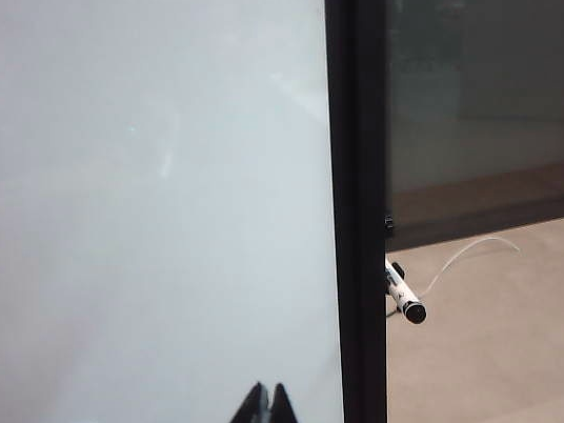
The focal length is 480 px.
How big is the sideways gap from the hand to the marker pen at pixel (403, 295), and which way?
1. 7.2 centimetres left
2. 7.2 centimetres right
2. 7.2 centimetres right
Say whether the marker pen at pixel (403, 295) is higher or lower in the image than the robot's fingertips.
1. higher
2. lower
1. higher
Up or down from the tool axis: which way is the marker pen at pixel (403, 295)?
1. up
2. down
2. down
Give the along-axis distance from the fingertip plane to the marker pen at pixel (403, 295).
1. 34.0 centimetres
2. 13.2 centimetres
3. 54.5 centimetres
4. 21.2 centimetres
4. 21.2 centimetres
